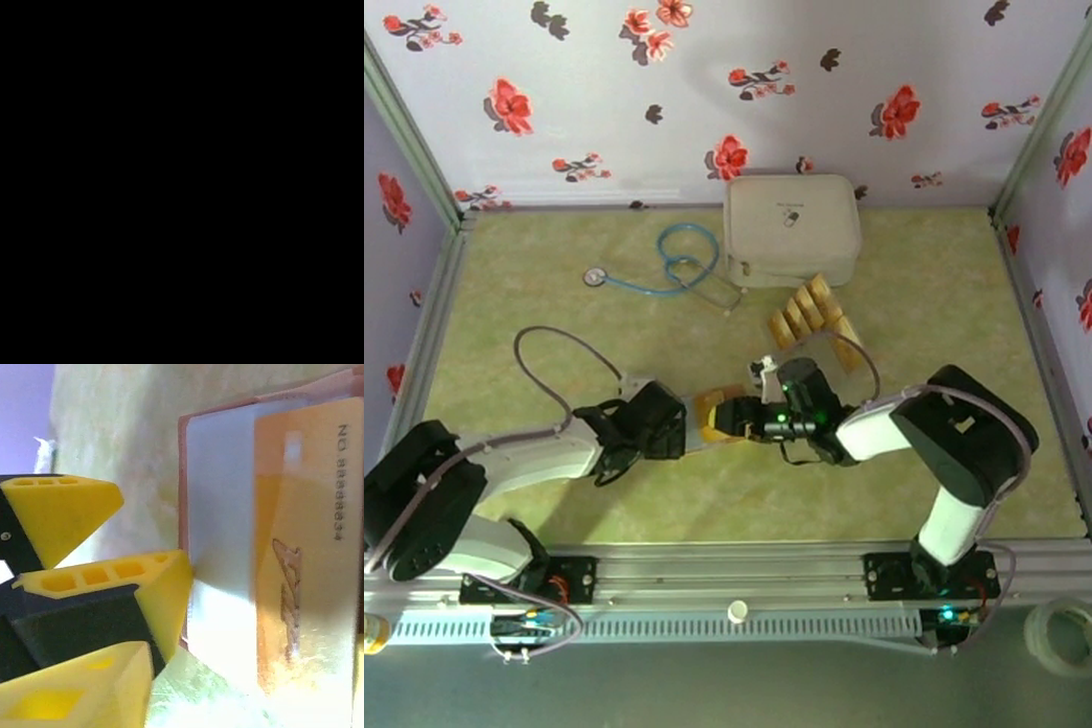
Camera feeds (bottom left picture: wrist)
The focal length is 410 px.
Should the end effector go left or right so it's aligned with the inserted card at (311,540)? Right, judging by the image.
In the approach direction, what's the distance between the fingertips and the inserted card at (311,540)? 0.6in from the fingertips.
